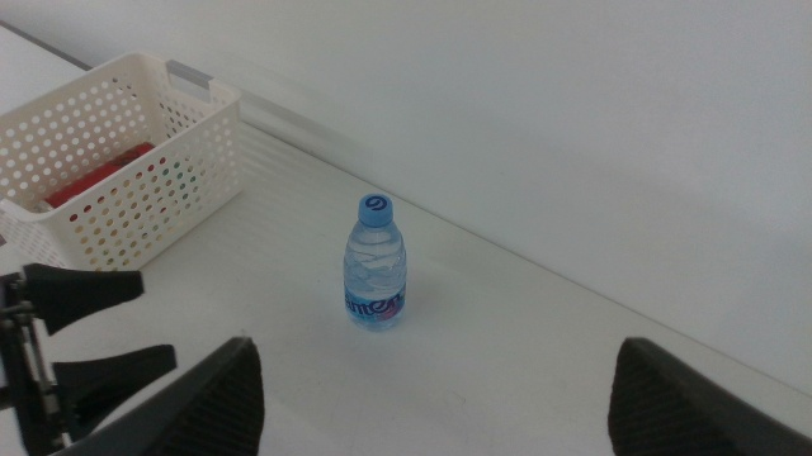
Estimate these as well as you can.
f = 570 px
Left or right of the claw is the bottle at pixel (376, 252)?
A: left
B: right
A
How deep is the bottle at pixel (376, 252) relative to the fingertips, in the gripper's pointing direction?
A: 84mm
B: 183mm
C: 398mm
C
